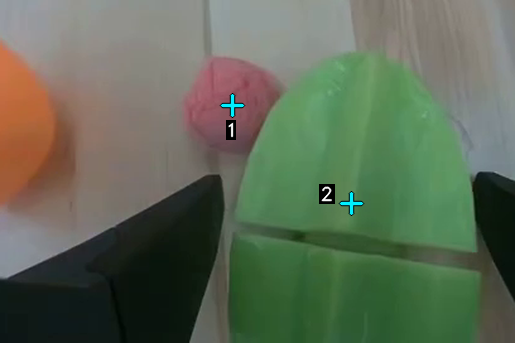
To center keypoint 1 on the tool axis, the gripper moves 3cm to the left and 2cm up.
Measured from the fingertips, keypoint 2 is 3cm away.
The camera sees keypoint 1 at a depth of 10cm.
